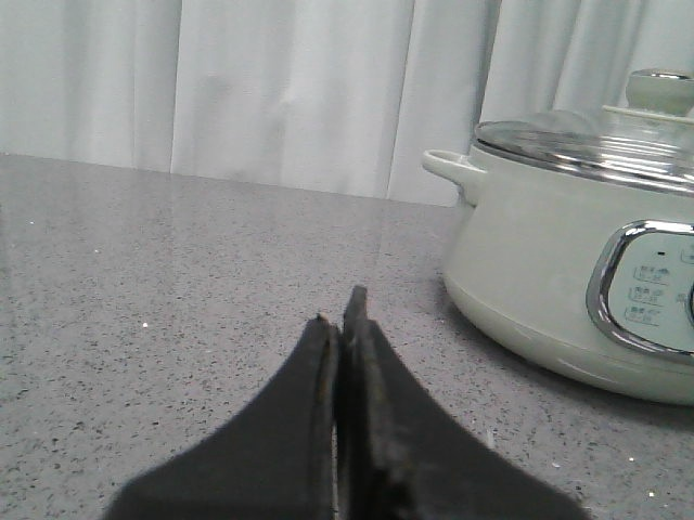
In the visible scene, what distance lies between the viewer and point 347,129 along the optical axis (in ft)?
2.493

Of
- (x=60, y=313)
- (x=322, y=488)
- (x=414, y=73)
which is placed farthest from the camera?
(x=414, y=73)

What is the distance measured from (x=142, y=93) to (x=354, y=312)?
700 mm

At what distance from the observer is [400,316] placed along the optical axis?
40.4cm

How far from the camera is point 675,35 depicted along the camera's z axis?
71.7cm

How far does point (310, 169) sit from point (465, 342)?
46.2cm

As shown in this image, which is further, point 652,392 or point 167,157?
point 167,157

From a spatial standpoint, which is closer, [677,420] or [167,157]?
[677,420]

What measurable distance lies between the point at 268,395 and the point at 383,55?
0.694 metres

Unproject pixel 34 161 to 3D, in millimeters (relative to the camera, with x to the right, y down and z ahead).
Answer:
(-443, -105, 758)

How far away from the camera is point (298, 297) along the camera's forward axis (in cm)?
41.7

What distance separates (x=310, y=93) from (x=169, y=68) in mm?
192

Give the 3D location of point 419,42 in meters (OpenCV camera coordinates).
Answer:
(0.095, -0.258, 0.712)

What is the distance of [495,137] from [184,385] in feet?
0.822

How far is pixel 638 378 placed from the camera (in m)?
0.300

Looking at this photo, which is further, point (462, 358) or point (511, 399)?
point (462, 358)

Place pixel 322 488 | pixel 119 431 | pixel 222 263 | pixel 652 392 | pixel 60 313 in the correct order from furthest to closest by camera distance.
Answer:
pixel 222 263, pixel 60 313, pixel 652 392, pixel 119 431, pixel 322 488

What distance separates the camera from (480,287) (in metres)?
0.352

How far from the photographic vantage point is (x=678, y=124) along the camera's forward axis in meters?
0.344

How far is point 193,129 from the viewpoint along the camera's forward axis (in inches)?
29.62

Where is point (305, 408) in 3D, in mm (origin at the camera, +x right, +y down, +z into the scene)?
(-6, 26, 79)

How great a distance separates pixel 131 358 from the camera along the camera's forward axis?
30.9 cm

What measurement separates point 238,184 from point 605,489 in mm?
621
